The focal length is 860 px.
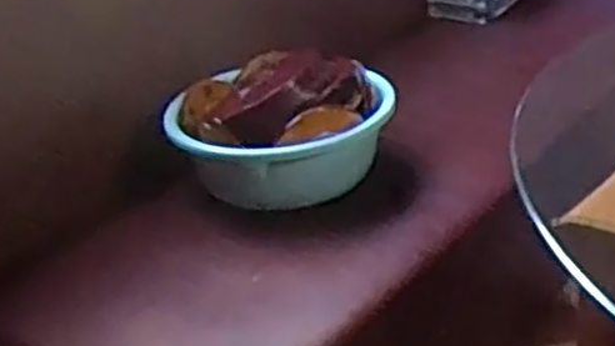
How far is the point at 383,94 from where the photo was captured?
1.181m

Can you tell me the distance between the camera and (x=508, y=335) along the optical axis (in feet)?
4.110

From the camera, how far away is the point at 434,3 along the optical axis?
170.1cm

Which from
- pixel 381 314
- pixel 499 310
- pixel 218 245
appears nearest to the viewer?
pixel 381 314

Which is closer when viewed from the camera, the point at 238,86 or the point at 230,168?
the point at 230,168

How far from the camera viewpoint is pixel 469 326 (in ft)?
3.767

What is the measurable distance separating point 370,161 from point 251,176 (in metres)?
0.186

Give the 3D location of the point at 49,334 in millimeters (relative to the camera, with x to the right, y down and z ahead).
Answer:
(-268, 168, 918)

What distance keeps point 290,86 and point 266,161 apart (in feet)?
0.353

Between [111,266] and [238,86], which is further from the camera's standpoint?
[238,86]

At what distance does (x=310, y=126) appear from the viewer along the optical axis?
1126mm

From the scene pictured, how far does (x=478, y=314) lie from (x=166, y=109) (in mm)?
512

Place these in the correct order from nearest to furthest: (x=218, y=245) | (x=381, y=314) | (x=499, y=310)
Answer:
1. (x=381, y=314)
2. (x=218, y=245)
3. (x=499, y=310)

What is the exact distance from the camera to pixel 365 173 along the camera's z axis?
47.52 inches

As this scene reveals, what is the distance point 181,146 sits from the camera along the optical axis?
3.480ft

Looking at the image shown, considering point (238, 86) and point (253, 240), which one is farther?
point (238, 86)

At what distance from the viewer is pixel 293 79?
1140 mm

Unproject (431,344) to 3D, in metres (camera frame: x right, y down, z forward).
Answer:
(0.159, 0.219, 1.090)

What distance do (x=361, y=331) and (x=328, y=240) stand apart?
0.189 meters

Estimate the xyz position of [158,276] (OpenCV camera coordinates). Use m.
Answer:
(-0.172, 0.120, 1.012)

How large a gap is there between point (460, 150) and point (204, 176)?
1.207 ft

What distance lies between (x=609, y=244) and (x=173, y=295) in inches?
20.47

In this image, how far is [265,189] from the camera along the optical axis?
1.129 metres
